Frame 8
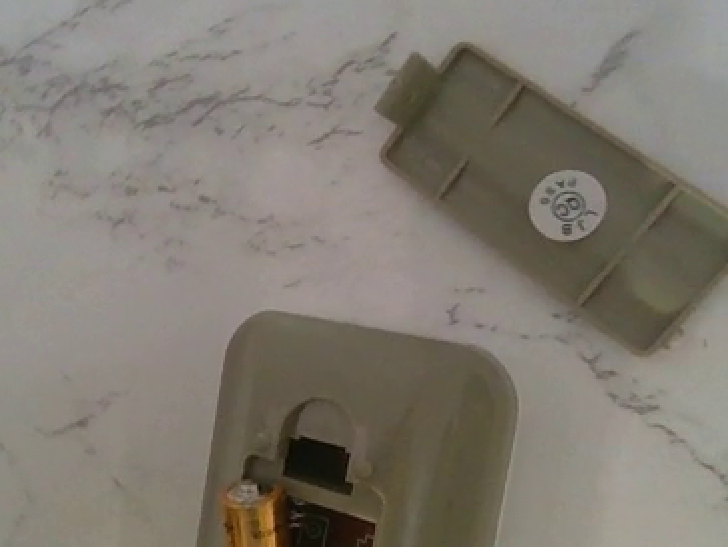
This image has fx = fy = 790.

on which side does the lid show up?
right
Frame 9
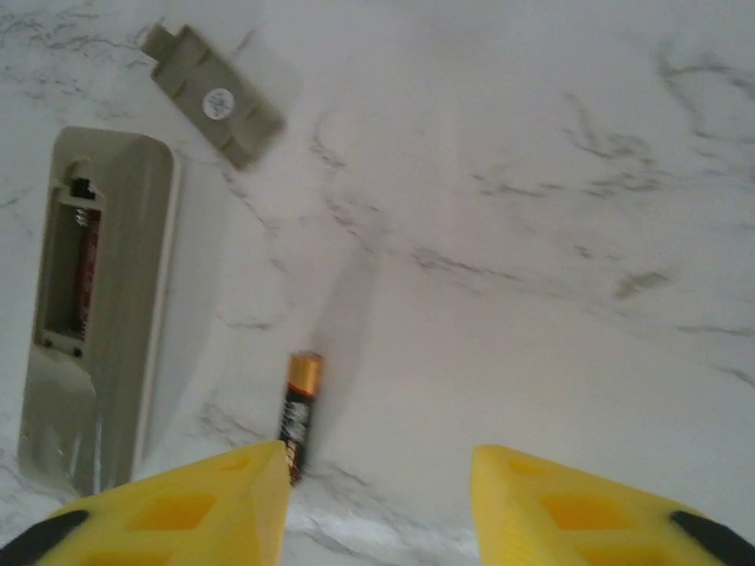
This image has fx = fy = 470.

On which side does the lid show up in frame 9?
left
